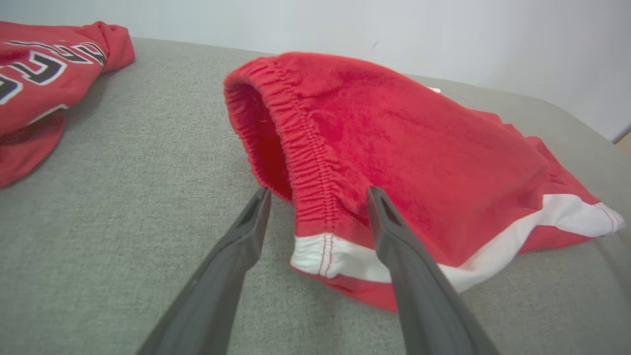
**Find the depth of the elastic waistband. I need it in cm. A rough figure will do. Format: JSON**
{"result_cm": 11}

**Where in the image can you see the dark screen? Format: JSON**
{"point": null}

